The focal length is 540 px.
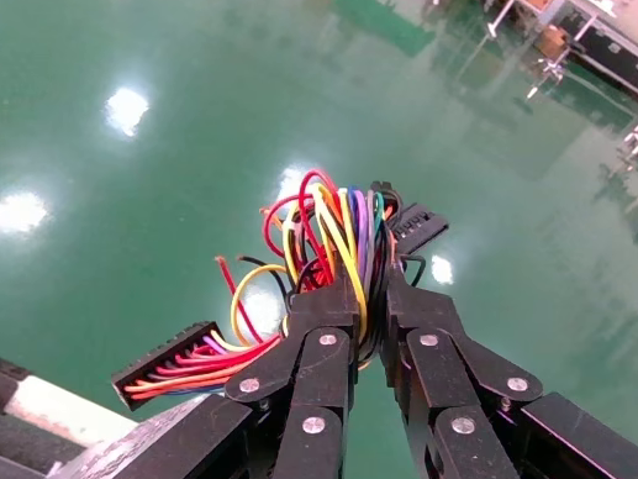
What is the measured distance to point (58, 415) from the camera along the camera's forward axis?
35.9 centimetres

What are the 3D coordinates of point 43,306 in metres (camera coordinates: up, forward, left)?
(-0.178, 1.422, 0.725)

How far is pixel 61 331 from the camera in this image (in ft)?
4.58

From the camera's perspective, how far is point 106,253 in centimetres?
164.0

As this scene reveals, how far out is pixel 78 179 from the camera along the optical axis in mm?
1799

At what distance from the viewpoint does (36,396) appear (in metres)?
0.36

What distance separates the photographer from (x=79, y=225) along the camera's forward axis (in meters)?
1.67

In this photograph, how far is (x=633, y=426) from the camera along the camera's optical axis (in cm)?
230.5

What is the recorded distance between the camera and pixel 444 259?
2.56m

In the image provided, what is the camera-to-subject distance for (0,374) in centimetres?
35.7
